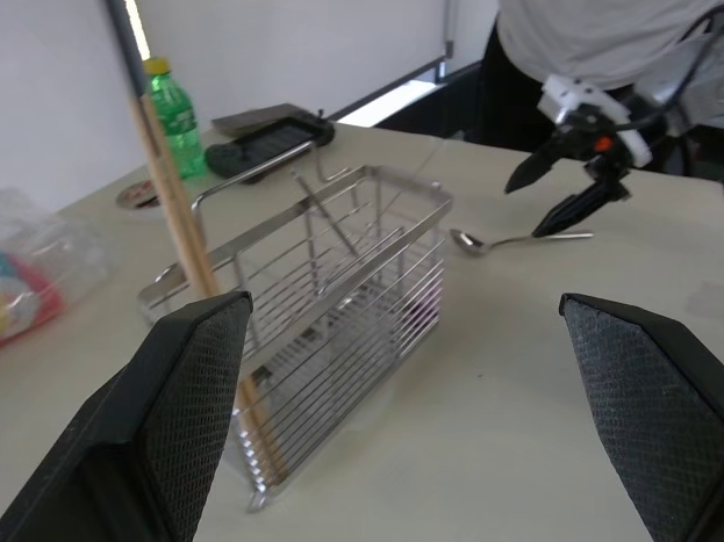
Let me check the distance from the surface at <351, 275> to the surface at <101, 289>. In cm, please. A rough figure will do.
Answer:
34 cm.
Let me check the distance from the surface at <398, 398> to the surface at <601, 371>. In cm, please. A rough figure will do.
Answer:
28 cm.
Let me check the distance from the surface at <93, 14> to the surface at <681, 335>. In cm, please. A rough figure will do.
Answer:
97 cm.
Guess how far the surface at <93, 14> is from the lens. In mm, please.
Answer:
773 mm.
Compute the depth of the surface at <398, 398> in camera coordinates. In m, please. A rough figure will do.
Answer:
0.35 m.
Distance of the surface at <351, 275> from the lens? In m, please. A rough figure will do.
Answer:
0.26 m.
